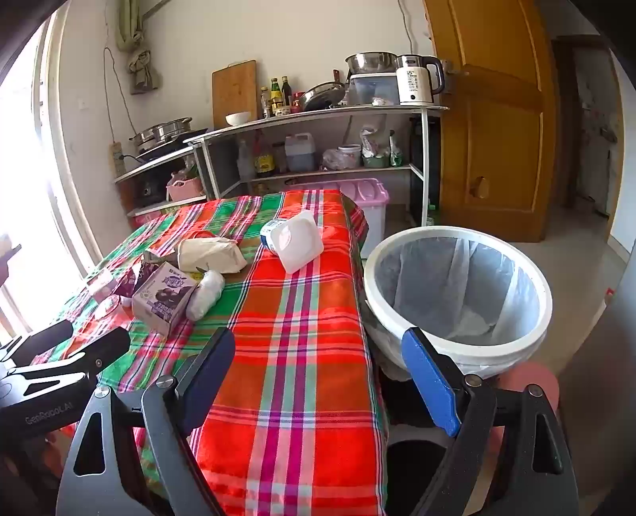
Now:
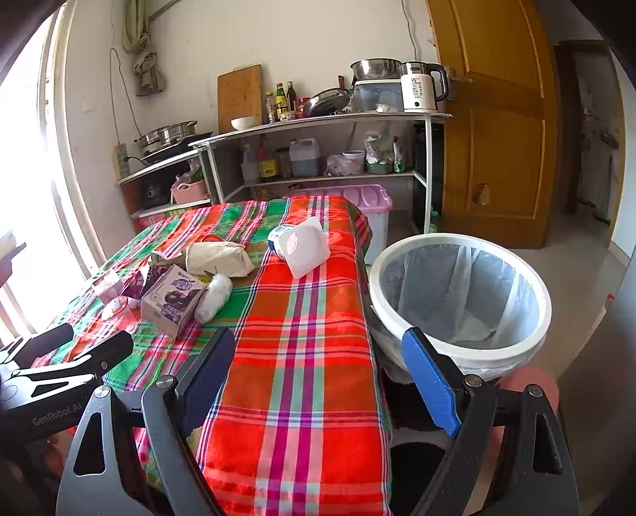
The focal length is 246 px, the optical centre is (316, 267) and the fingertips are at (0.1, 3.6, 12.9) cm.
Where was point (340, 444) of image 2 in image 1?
[333, 445]
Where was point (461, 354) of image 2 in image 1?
[460, 351]
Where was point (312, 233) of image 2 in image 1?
[305, 227]
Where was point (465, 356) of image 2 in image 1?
[464, 352]
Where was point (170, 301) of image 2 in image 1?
[161, 299]
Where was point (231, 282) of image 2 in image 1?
[223, 279]
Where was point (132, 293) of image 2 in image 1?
[124, 292]
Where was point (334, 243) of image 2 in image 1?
[329, 237]
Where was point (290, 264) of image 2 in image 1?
[282, 259]
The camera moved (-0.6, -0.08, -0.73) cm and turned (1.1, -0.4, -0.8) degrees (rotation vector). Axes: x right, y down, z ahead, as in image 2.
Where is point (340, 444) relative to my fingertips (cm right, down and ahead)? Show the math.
In image 1: (333, 445)
Lens distortion: too large to triangulate
Estimated depth ~ 13.6 cm
Right of the camera ~ 1.7 cm
Down from the camera ~ 12.2 cm
From the fingertips = (right, down, depth) - fingertips = (1.7, 12.2, 13.6) - (0.1, 3.6, 12.9) = (1.6, 8.6, 0.7) cm
Is that point where the fingertips would close? no
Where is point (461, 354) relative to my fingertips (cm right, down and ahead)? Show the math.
In image 1: (460, 351)
Lens distortion: too large to triangulate
Estimated depth ~ 17.0 cm
Right of the camera ~ 12.2 cm
Down from the camera ~ 7.3 cm
From the fingertips = (right, down, depth) - fingertips = (12.2, 7.3, 17.0) - (0.1, 3.6, 12.9) = (12.1, 3.7, 4.1) cm
Is that point where the fingertips would close? no
